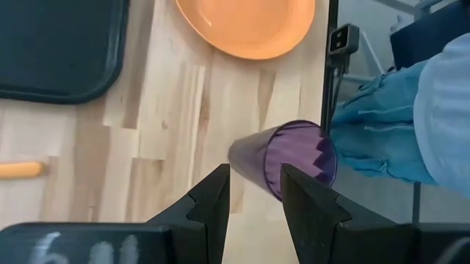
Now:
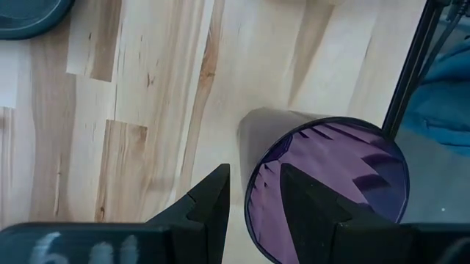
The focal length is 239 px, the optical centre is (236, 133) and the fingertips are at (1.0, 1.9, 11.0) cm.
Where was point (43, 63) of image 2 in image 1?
[86, 121]
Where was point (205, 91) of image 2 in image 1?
[203, 130]
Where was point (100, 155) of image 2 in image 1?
[126, 187]
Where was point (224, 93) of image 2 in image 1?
[216, 130]
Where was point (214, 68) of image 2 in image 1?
[208, 114]
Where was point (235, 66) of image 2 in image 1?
[221, 111]
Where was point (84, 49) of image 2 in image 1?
[117, 108]
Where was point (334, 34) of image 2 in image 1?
[279, 87]
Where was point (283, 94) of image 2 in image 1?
[255, 127]
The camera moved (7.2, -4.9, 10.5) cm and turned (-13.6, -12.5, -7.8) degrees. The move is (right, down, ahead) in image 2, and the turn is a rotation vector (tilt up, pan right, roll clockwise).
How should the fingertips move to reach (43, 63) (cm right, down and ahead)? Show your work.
Match in image 1: (86, 121)
Lens distortion: small
With the camera's turn undone = (86, 121) rotated by (13.6, 12.5, 7.8) degrees = (152, 50)
Disparity in x = 152 - 43 = 109 px
Pixels from centre = 152 - 236 = -84 px
Depth = (focal length * move right - pixels from centre * move ahead) / disparity = (239 * 7.2 - (-84) * 10.5) / 109 = (1720.8 - (-882)) / 109 = 2602.8 / 109 = 23.9 cm
Right of the camera: about -19.6 cm
Down from the camera: about -7.2 cm
From the fingertips = (right, down, depth) - fingertips = (-19.6, -7.2, 23.9) - (1.0, 1.9, 11.0) = (-20.6, -9.1, 12.9) cm
Is that point where the fingertips would close? no
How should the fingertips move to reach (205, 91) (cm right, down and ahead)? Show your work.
Match in image 1: (203, 130)
Lens distortion: small
With the camera's turn undone = (203, 130) rotated by (13.6, 12.5, 7.8) degrees = (260, 71)
Disparity in x = 260 - 205 = 55 px
Pixels from centre = 260 - 236 = 24 px
Depth = (focal length * move right - pixels from centre * move ahead) / disparity = (239 * 7.2 - 24 * 10.5) / 55 = (1720.8 - 252) / 55 = 1468.8 / 55 = 26.7 cm
Right of the camera = (x - centre x) * depth / focal length = (205 - 236) * 26.7 / 239 = -3.5 cm
Down from the camera = (y - centre y) * depth / focal length = (91 - 133) * 26.7 / 239 = -4.7 cm
From the fingertips = (right, down, depth) - fingertips = (-3.5, -4.7, 26.7) - (1.0, 1.9, 11.0) = (-4.5, -6.6, 15.7) cm
Is that point where the fingertips would close? no
